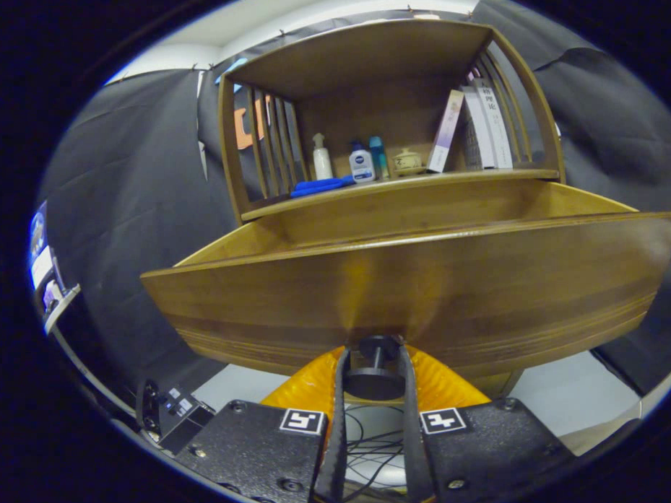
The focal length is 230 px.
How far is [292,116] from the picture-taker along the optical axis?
589 millimetres

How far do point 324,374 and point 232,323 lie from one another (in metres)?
0.109

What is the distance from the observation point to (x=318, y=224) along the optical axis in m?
0.458

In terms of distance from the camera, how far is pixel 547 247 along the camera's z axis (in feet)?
0.269

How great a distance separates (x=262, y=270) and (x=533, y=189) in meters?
0.400

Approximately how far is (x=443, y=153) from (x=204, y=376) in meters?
1.324

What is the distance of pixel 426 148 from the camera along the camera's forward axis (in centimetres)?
54.9

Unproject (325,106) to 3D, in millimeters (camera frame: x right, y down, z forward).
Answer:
(-57, -506, 577)

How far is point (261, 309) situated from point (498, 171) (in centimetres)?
37.1

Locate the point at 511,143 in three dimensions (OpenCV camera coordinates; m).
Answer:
(0.343, -0.264, 0.322)

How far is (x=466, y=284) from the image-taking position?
0.107 meters

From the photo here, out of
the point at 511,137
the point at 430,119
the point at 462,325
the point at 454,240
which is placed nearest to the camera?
the point at 454,240

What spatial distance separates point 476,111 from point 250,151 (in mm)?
1022

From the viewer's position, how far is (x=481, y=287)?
10.5 cm

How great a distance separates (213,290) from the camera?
16.5 cm

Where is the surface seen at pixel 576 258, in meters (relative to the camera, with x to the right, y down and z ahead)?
(0.134, 0.004, 0.077)

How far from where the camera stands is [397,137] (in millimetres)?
563

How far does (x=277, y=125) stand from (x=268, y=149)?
0.108m

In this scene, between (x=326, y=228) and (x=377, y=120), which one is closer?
(x=326, y=228)

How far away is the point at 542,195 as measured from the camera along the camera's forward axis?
23.8cm

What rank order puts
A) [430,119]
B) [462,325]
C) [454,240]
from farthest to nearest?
[430,119]
[462,325]
[454,240]

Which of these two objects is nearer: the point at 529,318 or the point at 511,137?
the point at 529,318

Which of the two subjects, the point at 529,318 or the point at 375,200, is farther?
the point at 375,200
